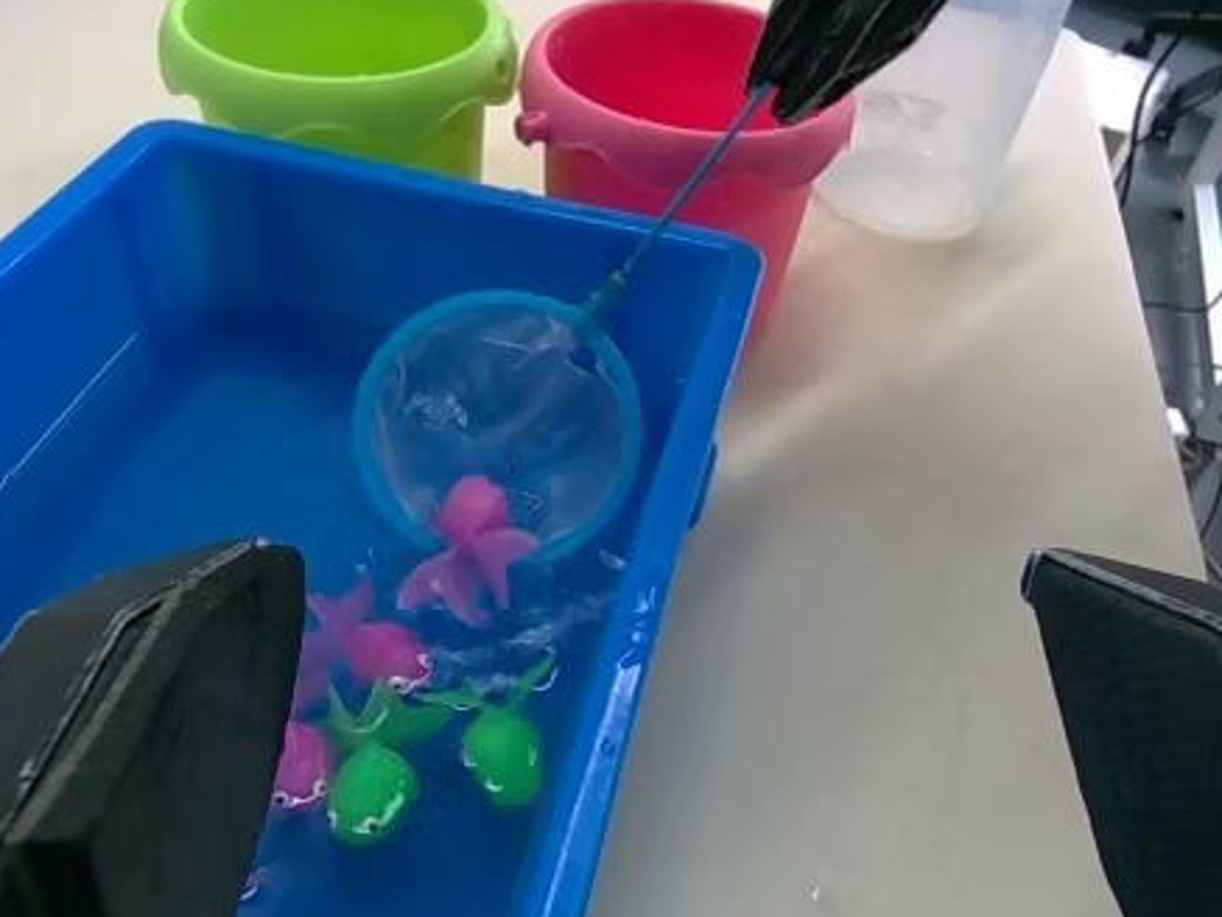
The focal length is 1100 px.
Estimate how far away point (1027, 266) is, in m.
0.485
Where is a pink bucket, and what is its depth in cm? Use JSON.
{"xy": [630, 79], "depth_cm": 39.1}
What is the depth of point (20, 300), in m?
0.288
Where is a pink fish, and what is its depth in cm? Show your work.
Pixel: (476, 526)
Endpoints: (448, 607), (504, 497)
Span in pixels = √((504 - 448)² + (607 - 497)²) = 123 px
Actual span ≈ 3.3 cm
Depth = focal length · actual span / span in pixels = 1100 · 3.3 / 123 = 29.5 cm
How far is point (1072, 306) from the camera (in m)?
0.467
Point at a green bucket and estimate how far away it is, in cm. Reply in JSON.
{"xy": [350, 51], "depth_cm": 40.9}
